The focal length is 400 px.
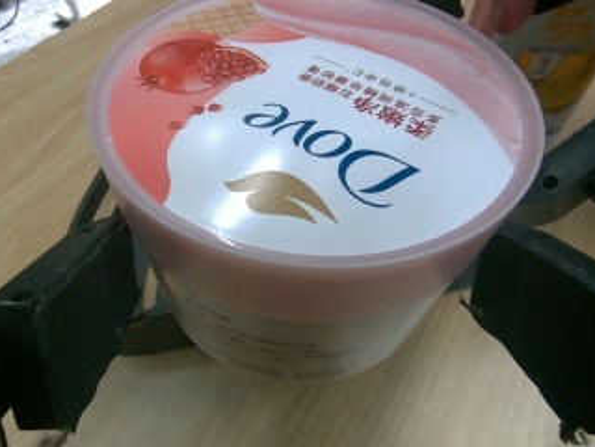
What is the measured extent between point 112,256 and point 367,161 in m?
0.05

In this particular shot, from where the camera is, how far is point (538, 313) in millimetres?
77

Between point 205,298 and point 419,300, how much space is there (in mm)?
39

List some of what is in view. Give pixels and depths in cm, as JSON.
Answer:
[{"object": "jar", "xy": [311, 159], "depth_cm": 6.8}, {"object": "yellow container", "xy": [566, 51], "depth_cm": 21.5}]

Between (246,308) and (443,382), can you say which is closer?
(246,308)

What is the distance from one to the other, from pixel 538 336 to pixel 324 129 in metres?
0.05

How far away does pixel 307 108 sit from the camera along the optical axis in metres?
0.07

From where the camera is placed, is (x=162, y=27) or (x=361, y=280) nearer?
(x=361, y=280)

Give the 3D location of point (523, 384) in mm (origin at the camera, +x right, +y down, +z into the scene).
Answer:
(100, 72, 186)

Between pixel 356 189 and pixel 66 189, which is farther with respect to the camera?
pixel 66 189

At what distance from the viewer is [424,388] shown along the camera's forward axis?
0.605ft

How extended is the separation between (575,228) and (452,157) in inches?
8.18

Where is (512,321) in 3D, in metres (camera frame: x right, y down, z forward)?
(0.042, 0.019, 0.082)

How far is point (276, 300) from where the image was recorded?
64 millimetres

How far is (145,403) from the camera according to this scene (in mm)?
180

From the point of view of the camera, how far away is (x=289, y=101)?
0.246 ft

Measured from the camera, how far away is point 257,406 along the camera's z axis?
18.0cm

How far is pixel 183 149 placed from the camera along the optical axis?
6.7cm
